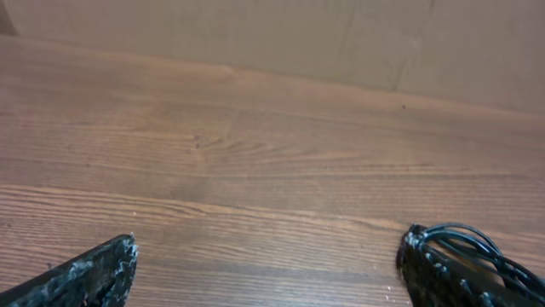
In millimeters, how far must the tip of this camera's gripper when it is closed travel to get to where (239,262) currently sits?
193

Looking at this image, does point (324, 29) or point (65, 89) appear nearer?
point (65, 89)

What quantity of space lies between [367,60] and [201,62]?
1.176ft

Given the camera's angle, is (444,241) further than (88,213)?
Yes

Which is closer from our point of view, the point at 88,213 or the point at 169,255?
the point at 169,255

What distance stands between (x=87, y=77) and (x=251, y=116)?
0.995 feet

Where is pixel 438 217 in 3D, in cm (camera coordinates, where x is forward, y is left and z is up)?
(35.4, -21.3, -8.2)

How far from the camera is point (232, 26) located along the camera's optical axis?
0.552 metres

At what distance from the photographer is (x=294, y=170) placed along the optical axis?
38.2 centimetres

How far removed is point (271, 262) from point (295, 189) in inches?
4.13

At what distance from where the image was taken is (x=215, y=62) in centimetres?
59.9

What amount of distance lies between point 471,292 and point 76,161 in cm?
39.7

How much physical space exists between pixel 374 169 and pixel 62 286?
0.399 m

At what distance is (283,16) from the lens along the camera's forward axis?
21.27 inches

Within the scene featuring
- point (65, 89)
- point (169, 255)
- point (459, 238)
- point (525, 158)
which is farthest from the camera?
point (525, 158)

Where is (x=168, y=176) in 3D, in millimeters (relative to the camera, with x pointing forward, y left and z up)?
(340, 129, -27)

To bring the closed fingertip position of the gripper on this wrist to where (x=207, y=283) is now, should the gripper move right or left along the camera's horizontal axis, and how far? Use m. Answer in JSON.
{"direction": "left", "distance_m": 0.059}

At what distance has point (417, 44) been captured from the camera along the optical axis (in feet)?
1.881

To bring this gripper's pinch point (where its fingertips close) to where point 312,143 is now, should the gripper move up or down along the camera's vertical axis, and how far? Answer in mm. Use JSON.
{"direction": "up", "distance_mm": 50}

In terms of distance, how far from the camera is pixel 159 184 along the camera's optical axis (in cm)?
32.8

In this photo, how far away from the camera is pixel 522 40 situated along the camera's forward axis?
0.568m

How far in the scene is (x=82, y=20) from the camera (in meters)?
0.546

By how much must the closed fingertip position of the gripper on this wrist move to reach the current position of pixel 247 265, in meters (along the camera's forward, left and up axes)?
(0.174, 0.024, -0.075)

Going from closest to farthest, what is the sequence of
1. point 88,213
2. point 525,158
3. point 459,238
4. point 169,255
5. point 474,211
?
1. point 169,255
2. point 88,213
3. point 459,238
4. point 474,211
5. point 525,158

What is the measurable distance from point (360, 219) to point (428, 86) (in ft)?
1.498

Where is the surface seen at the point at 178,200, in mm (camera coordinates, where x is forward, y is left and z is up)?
(314, 108, -53)

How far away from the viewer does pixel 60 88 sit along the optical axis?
0.449 meters
